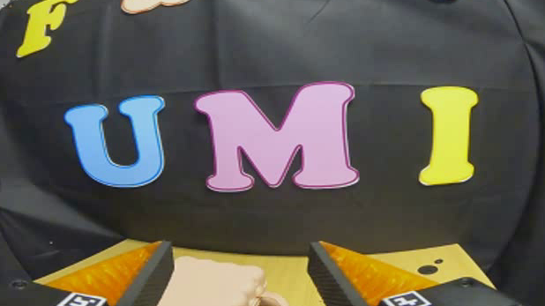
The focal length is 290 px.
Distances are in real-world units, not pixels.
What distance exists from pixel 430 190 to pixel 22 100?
128.9 cm

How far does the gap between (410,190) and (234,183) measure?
1.486 ft

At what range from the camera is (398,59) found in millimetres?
600

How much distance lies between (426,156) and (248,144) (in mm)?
448

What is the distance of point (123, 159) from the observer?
69.0 centimetres

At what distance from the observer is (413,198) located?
2.182 ft

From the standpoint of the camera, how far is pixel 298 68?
624 mm

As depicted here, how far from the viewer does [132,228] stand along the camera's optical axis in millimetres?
762

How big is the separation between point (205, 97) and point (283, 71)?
0.197 m

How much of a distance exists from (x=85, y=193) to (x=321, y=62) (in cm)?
79.3

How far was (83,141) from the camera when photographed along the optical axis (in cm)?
67.1

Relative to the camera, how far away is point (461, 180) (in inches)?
25.13

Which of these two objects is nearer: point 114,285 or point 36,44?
point 114,285

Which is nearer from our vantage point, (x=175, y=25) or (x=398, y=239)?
(x=175, y=25)

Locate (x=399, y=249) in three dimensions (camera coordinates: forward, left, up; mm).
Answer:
(721, -379, -315)

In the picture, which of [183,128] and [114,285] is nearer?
[114,285]

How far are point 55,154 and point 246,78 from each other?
0.648 meters

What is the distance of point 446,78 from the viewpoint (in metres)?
0.594

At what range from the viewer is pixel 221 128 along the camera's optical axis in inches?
26.04

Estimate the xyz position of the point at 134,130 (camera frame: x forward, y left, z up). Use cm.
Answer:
(67.2, 35.9, 6.4)

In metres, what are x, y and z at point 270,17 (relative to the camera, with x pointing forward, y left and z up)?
(0.605, -0.004, 0.368)
